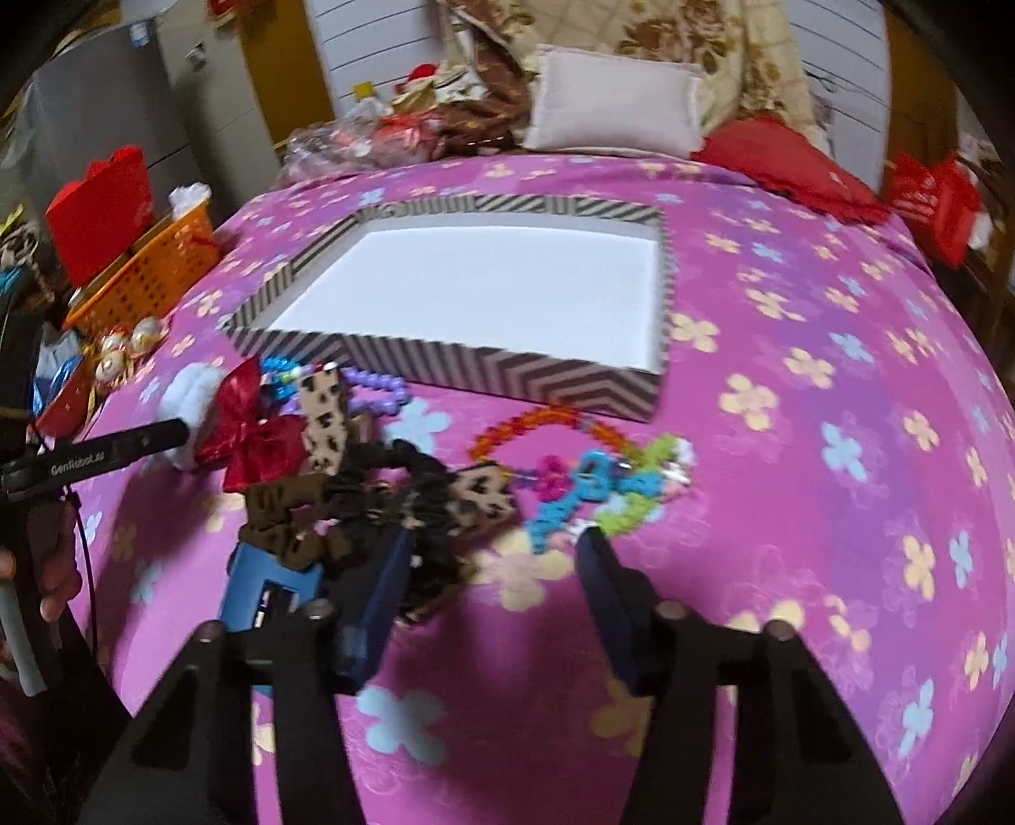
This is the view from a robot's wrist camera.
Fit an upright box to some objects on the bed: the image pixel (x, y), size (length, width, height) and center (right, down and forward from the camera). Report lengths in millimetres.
1. colorful beaded bracelet: [597, 476]; [64, 28, 18]; [37, 34, 161] mm

